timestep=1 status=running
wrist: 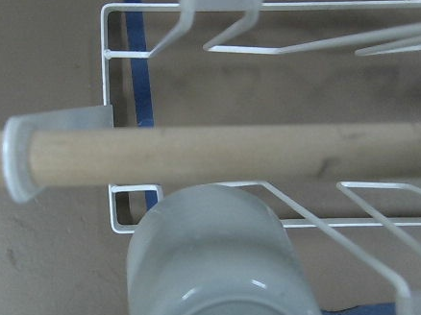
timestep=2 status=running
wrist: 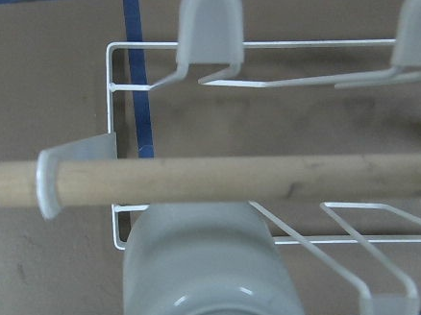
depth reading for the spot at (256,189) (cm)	12.6
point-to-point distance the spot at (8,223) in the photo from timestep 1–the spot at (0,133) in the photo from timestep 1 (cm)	19.6
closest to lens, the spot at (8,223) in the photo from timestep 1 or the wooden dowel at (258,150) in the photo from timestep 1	wooden dowel at (258,150) in the photo from timestep 1
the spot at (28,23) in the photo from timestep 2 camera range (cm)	28.4
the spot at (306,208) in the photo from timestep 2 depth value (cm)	30.7
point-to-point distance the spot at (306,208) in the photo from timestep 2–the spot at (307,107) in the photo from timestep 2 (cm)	6.7
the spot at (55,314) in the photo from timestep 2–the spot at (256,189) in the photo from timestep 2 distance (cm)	23.3
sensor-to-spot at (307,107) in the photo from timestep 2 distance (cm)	30.2
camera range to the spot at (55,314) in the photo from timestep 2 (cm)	29.9
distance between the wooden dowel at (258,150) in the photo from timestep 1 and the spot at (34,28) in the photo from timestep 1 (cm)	20.8
